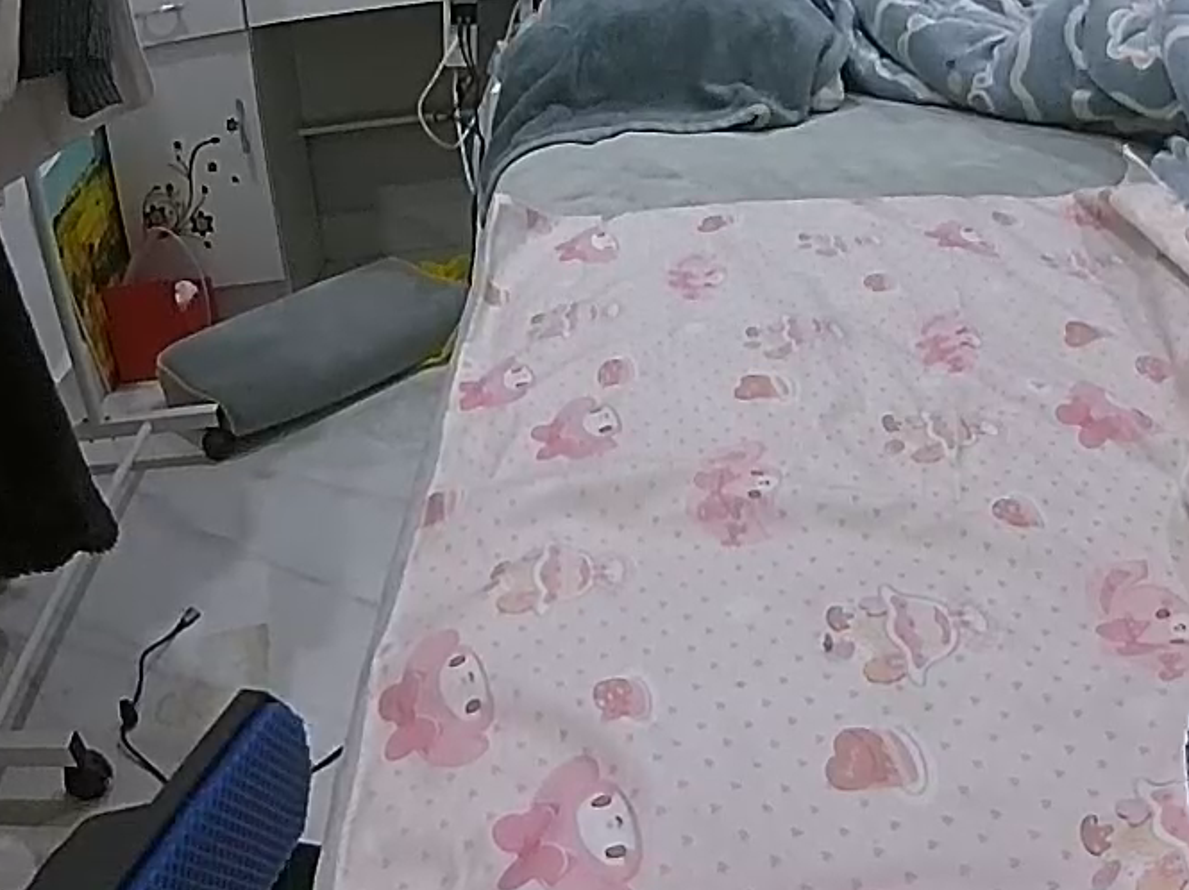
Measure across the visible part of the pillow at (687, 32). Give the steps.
Actual size ≈ 38.4 cm
Edge pixels: (497, 69), (820, 7)
Apparent size = √((820 - 497)² + (69 - 7)²) = 329 px
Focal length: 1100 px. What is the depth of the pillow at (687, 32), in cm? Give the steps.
Distance from the camera = focal length · actual size / apparent size = 1100 · 38.4 / 329 = 128.4 cm
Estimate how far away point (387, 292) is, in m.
1.67
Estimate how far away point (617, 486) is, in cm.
50.1
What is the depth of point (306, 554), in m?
1.20
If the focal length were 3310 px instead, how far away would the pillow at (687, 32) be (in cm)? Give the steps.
Distance from the camera = focal length · actual size / apparent size = 3310 · 38.4 / 329 = 386.3 cm
